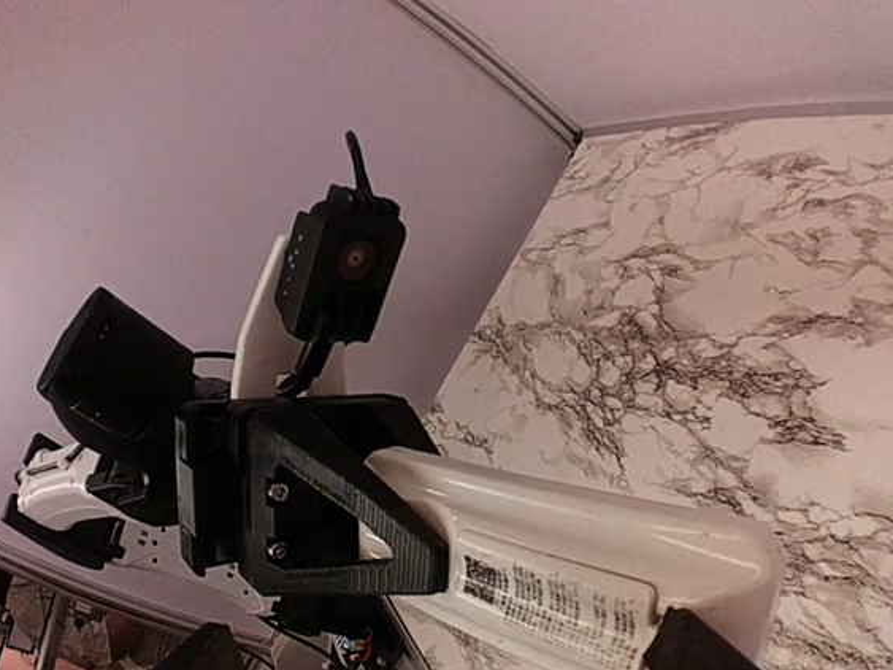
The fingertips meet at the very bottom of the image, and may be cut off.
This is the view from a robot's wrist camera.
<question>Is the printed label located at column 552, row 600 to your left, gripper-wise?</question>
<answer>No</answer>
